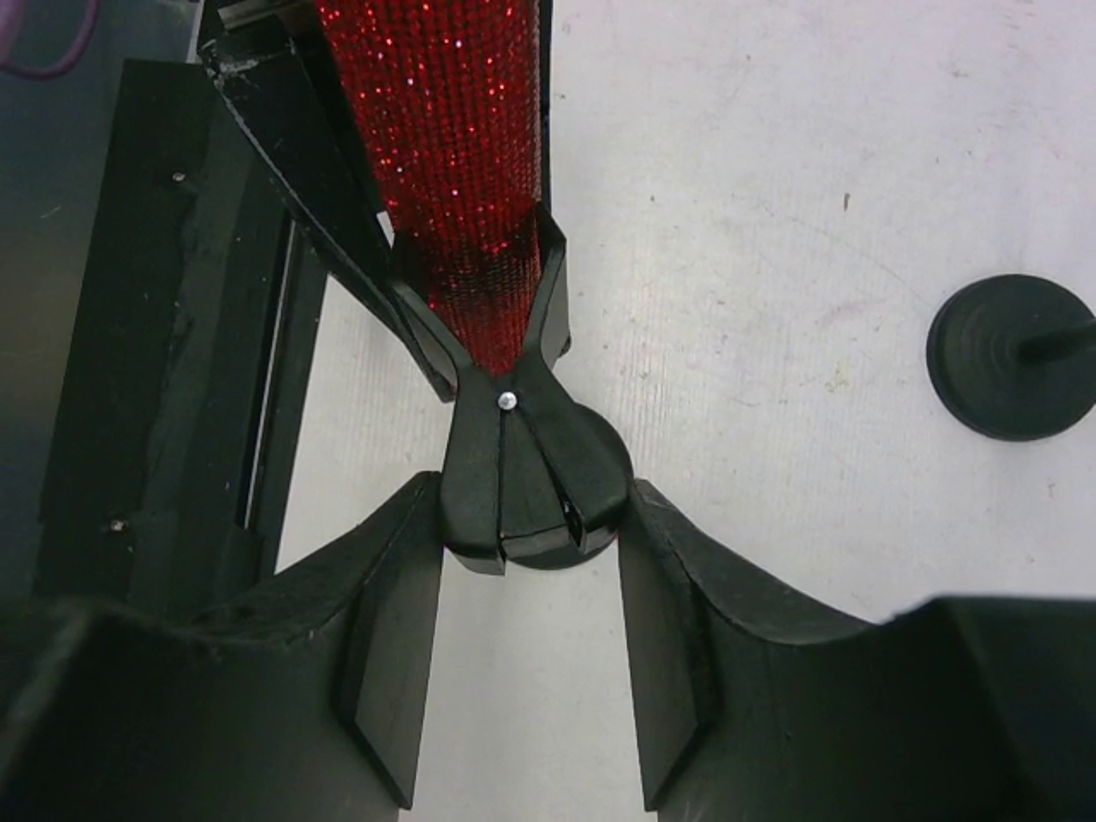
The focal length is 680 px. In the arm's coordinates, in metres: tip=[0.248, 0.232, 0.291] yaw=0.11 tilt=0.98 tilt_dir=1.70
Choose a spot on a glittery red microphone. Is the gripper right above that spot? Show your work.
Glittery red microphone: at (439, 72)
Spot straight below the gripper: (531, 493)
Error right in the image ≈ -0.015 m
Error up in the image ≈ 0.075 m
Image right, in the arm's axes = (cos(yaw), sin(yaw)) = (cos(0.11), sin(0.11)) = (0.994, 0.110)
Image up, in the arm's axes = (-sin(yaw), cos(yaw)) = (-0.110, 0.994)
Move = error right × image right + error up × image up = -0.015 × (0.994, 0.110) + 0.075 × (-0.110, 0.994) = (-0.023, 0.073) m
Goal = tip + move = (0.248, 0.232) + (-0.023, 0.073) = (0.225, 0.305) m
Length of the move = √((-0.023)² + 0.073²) = 0.077 m
Lined up (within 0.02 m)? 0.077 ≥ 0.02, so no
